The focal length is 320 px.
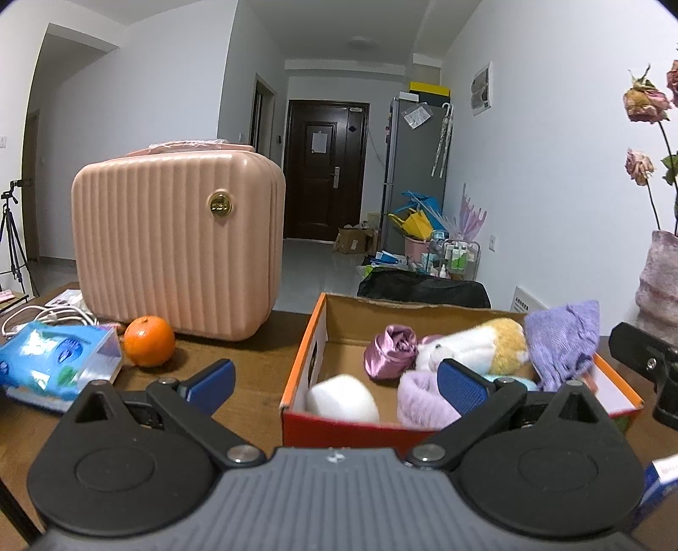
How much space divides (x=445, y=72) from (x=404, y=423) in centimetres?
349.2

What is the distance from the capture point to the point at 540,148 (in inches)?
43.91

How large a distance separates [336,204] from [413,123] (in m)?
2.162

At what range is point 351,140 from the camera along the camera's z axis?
13.996ft

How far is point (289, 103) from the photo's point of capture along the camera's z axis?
13.503 ft

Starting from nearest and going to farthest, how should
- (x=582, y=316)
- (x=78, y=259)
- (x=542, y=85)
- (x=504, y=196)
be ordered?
1. (x=582, y=316)
2. (x=78, y=259)
3. (x=542, y=85)
4. (x=504, y=196)

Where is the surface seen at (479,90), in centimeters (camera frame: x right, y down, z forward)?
(98.8, -134.5, 174.3)

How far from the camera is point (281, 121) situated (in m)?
4.022

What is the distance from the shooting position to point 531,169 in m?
1.220

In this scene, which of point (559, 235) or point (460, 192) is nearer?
point (559, 235)

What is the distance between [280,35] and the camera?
2.862m

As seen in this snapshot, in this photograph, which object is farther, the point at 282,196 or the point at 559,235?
the point at 559,235

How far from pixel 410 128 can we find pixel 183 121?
200.7cm

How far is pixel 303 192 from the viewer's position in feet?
14.923

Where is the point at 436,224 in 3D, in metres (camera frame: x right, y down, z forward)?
(0.782, -0.473, 2.397)

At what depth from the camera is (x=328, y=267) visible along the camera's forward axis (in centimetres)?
348.5

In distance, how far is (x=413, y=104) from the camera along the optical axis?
250.4cm

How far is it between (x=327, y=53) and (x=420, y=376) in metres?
4.424

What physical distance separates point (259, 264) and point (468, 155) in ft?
7.356

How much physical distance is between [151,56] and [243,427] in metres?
3.282

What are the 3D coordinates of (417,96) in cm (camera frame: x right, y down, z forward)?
(73.8, -173.4, 249.8)

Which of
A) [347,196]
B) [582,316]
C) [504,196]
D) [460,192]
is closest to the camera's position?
[582,316]

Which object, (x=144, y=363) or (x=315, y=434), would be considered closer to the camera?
(x=315, y=434)
